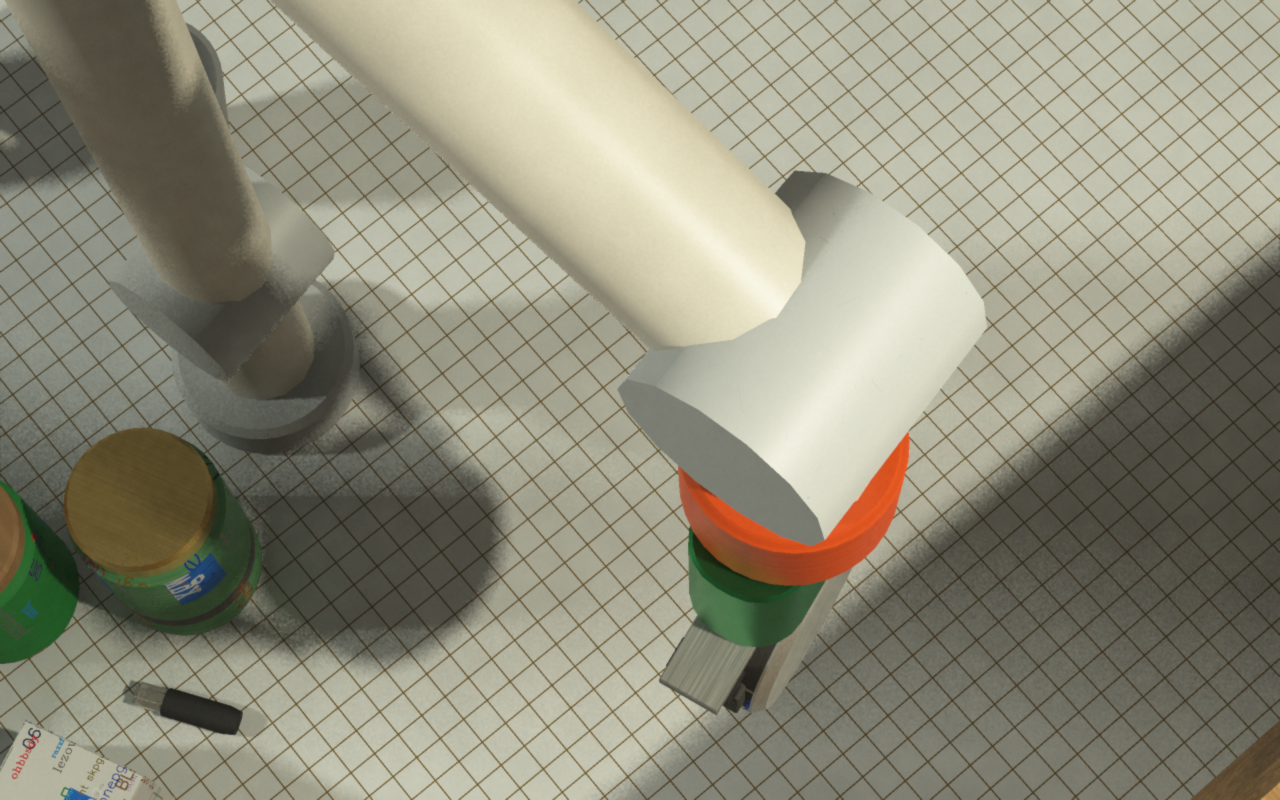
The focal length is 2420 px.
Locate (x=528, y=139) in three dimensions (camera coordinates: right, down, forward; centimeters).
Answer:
(-2.8, -6.6, 61.3)

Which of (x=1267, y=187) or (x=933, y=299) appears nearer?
(x=933, y=299)

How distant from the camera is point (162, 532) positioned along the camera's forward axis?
109.1 cm

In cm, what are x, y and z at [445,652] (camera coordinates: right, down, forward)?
(-9.8, 12.7, 121.2)

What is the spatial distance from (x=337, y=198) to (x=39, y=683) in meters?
0.295

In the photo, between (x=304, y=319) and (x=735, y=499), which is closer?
(x=735, y=499)

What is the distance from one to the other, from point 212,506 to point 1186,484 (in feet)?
1.620

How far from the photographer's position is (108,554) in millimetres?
1088

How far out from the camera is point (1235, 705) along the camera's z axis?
3.946 feet

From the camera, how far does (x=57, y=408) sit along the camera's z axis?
1250 millimetres

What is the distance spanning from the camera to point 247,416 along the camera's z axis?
1212 millimetres

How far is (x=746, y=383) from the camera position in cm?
63.1

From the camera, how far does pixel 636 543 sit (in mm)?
1228

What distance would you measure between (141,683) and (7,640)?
2.81 inches

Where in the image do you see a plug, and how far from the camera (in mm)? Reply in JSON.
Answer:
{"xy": [188, 708], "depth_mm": 1192}

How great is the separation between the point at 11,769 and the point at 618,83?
0.627 metres

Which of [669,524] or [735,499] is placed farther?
[669,524]

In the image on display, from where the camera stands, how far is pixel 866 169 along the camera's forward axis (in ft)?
4.227
